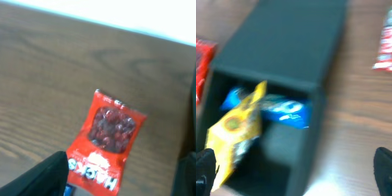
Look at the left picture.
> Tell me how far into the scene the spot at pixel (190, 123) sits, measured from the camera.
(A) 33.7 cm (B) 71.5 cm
A
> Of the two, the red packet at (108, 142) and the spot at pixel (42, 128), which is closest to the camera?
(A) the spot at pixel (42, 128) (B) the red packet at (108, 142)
B
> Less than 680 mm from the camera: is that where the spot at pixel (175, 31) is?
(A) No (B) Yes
B
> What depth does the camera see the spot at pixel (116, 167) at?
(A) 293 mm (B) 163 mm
A
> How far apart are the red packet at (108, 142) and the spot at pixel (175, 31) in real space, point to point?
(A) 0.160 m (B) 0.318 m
B
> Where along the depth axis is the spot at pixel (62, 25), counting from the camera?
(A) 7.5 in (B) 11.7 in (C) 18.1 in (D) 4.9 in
C
